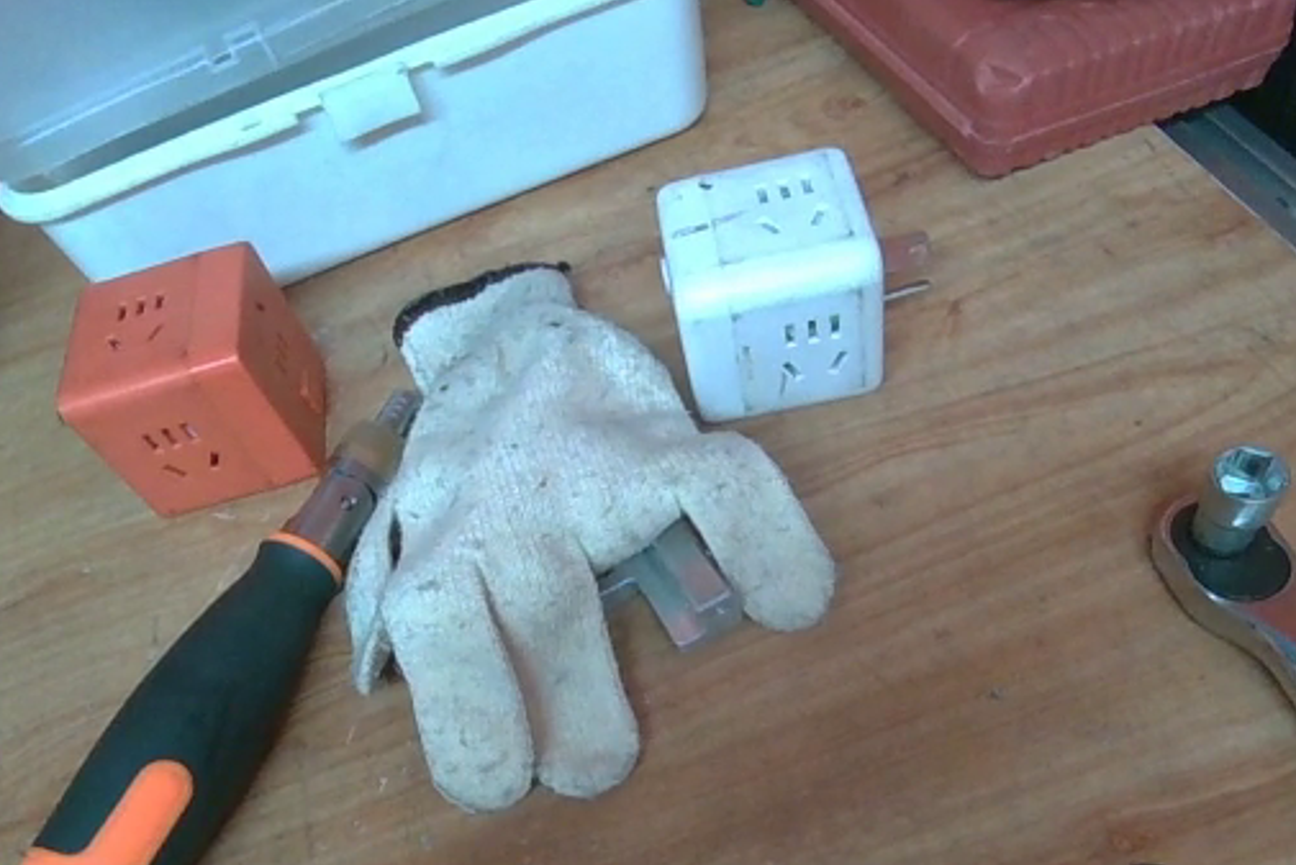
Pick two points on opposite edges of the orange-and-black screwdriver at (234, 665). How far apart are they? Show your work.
Real span ~ 3.4 cm
Edges: (186, 632), (289, 703)
Span in pixels = sqrt((289 - 186)**2 + (703 - 632)**2) = 125 px
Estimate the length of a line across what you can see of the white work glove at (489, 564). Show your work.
Real span ~ 11.9 cm
Edges: (355, 674), (683, 406)
Span in pixels = sqrt((683 - 355)**2 + (674 - 406)**2) = 424 px
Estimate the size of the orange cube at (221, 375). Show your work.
Real span ~ 8.5 cm
Edges: (66, 420), (316, 348)
Span in pixels = sqrt((316 - 66)**2 + (420 - 348)**2) = 260 px
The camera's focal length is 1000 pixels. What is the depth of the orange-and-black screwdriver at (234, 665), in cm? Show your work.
Depth = focal length * real span / span in pixels = 1000 * 3.4 / 125 = 27.2 cm
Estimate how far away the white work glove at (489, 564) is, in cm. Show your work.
Depth = focal length * real span / span in pixels = 1000 * 11.9 / 424 = 28.1 cm
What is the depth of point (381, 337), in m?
0.37
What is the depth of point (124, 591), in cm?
32.9
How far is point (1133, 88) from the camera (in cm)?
33.3
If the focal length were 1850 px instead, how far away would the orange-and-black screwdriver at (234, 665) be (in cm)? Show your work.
Depth = focal length * real span / span in pixels = 1850 * 3.4 / 125 = 50.3 cm
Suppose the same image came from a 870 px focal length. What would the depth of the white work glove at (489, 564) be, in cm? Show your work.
Depth = focal length * real span / span in pixels = 870 * 11.9 / 424 = 24.4 cm
